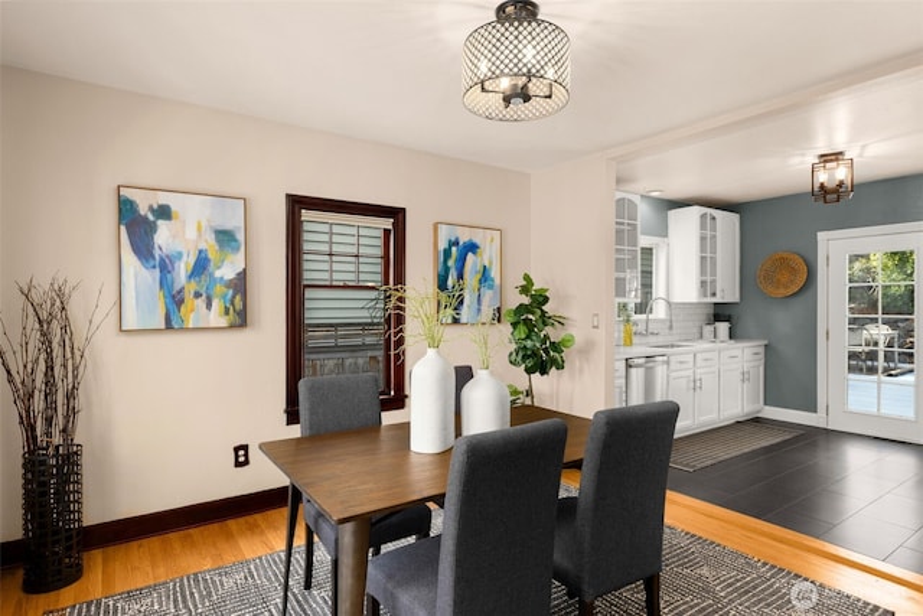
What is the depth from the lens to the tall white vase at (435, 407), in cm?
202.9
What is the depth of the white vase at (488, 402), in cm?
209.0
